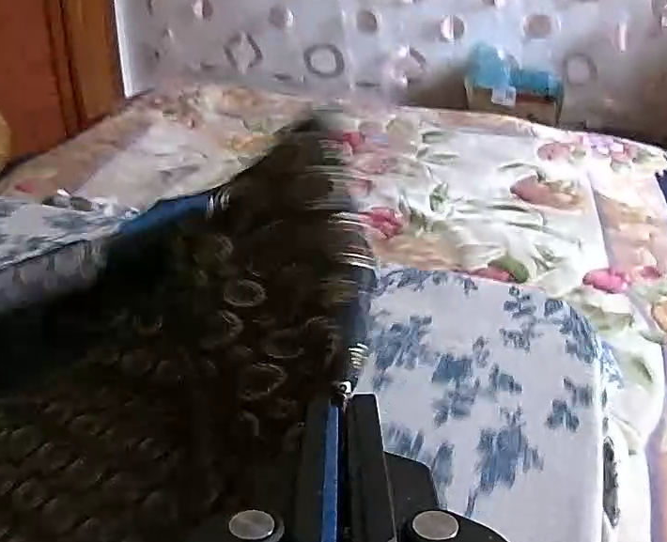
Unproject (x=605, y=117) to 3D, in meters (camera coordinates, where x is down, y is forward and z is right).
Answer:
(-0.543, 1.866, 0.966)

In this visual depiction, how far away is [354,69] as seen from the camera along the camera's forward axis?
2055 millimetres

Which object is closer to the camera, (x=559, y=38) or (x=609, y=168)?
(x=609, y=168)

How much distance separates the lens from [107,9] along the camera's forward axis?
81.74 inches

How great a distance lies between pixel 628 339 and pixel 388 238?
40.2 cm

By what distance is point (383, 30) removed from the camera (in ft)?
6.417

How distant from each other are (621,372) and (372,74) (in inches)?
64.92

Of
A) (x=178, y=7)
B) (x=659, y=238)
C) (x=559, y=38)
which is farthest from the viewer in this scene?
(x=178, y=7)

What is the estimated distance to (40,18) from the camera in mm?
1176

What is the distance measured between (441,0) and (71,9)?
122.2 cm

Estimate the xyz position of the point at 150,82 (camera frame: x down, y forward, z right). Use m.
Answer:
(-0.796, 2.292, -0.772)

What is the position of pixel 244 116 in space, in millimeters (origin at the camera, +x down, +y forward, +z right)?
(-377, 1385, -218)

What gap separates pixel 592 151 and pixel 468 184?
0.379 metres

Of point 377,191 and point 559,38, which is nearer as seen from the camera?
point 377,191

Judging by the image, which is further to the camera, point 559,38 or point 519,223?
point 559,38

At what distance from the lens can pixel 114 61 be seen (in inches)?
86.77

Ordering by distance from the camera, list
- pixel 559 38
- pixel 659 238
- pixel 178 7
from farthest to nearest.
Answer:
pixel 178 7 > pixel 559 38 > pixel 659 238

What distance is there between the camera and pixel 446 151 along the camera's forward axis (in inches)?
48.38

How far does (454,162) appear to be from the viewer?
118.8 centimetres

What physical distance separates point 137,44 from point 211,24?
365 mm

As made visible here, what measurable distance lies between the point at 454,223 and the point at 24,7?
107.0 centimetres

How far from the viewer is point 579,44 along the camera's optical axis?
69.92 inches

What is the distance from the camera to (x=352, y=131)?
4.334 feet
